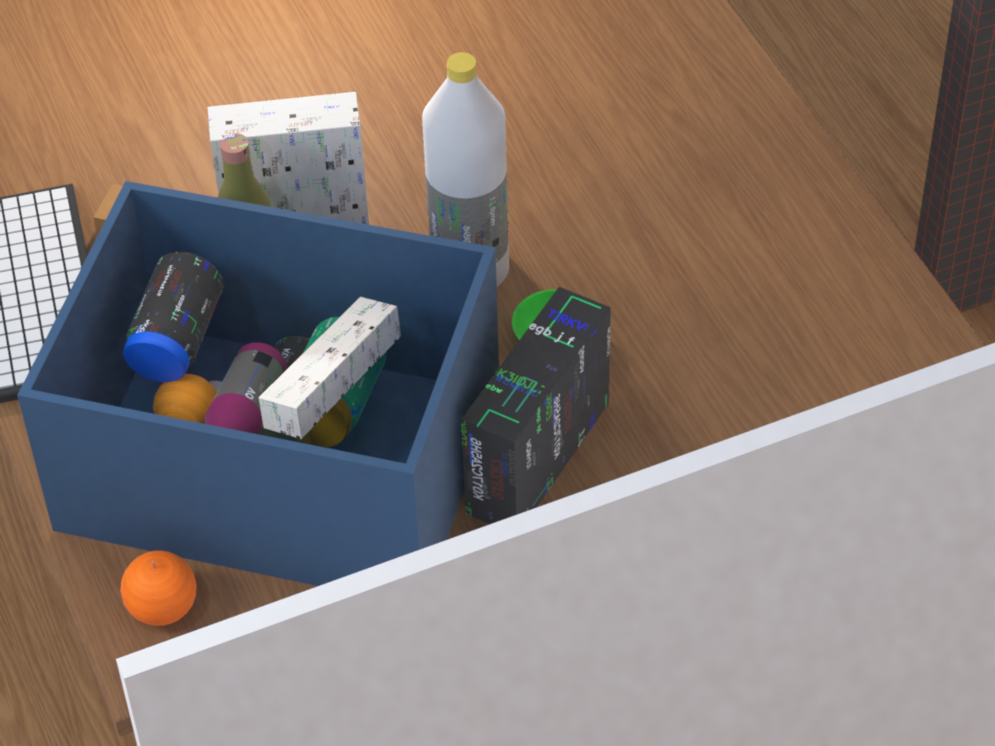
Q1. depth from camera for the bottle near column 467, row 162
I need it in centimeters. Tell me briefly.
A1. Approximately 263 centimeters.

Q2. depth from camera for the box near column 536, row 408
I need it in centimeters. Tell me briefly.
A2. Approximately 248 centimeters.

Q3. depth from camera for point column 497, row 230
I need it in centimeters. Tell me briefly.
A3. Approximately 273 centimeters.

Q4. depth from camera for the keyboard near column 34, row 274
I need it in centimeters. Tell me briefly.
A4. Approximately 280 centimeters.

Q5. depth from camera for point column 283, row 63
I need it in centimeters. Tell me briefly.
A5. Approximately 304 centimeters.

